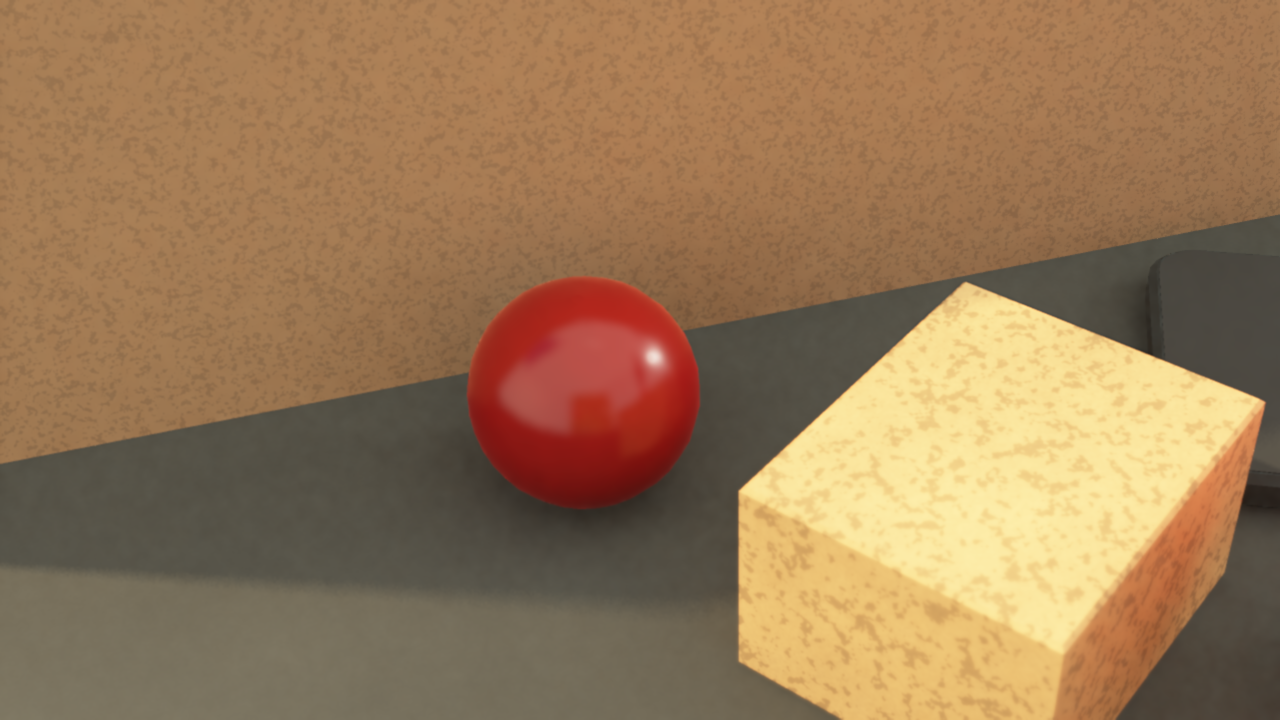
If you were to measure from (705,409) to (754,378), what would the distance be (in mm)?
14

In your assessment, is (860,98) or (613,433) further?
(860,98)

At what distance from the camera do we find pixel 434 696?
30.1cm

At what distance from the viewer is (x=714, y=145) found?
35.1cm

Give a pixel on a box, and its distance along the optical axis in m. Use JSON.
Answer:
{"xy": [992, 523], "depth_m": 0.270}

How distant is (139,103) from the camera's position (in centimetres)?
31.3

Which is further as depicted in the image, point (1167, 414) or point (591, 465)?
point (591, 465)

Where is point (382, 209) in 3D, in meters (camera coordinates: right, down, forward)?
(-0.049, -0.029, 0.339)

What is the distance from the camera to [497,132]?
1.102 feet

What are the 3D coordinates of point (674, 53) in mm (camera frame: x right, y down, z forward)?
(7, -58, 336)

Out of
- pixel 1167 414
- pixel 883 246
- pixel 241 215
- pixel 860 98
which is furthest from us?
pixel 883 246

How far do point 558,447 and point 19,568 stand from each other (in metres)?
0.104

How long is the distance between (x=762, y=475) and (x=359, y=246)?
0.342 feet

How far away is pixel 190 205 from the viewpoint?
328 millimetres

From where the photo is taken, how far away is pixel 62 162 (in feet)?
1.036

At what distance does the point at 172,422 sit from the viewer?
14.03 inches

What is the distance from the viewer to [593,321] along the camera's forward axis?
1.022 ft

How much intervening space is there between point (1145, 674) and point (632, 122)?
0.453 ft
